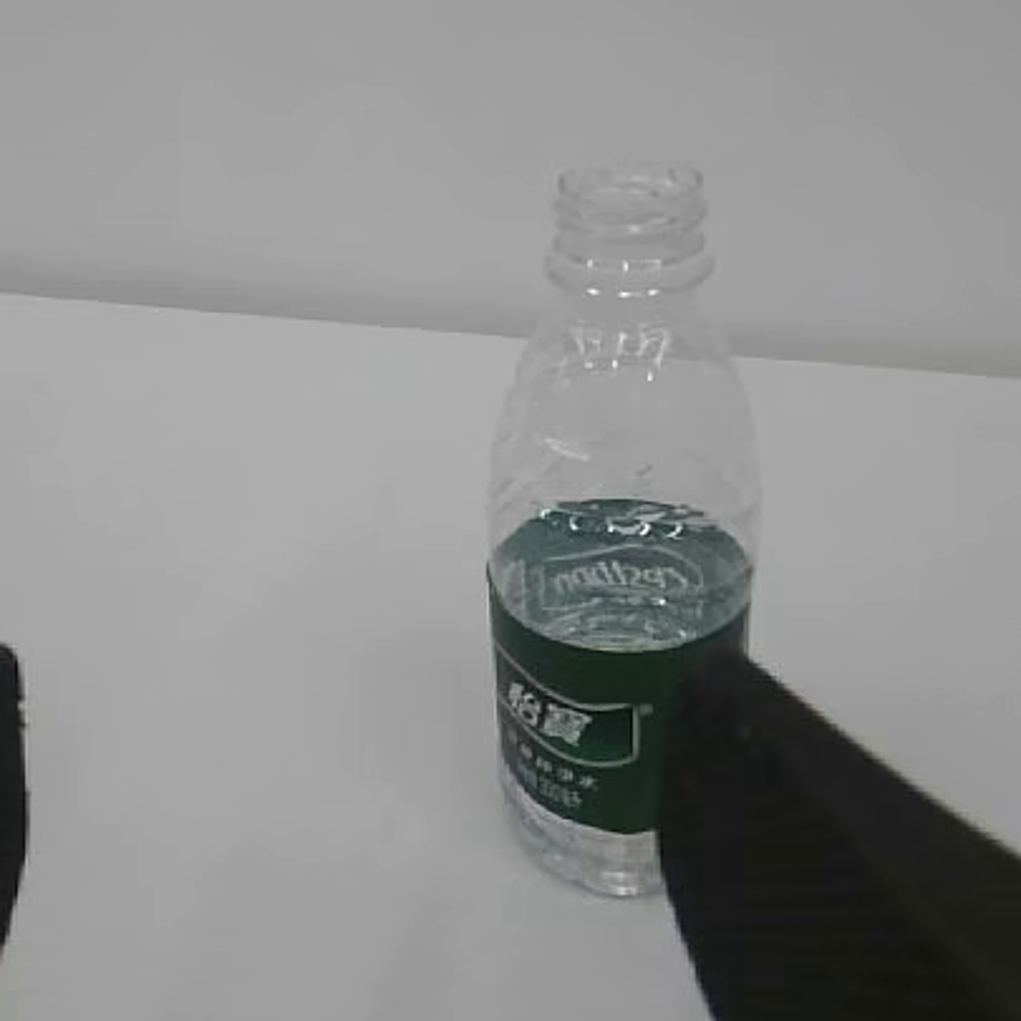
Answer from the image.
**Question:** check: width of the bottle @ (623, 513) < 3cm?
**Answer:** No.

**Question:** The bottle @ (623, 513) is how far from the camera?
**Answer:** ~252mm.

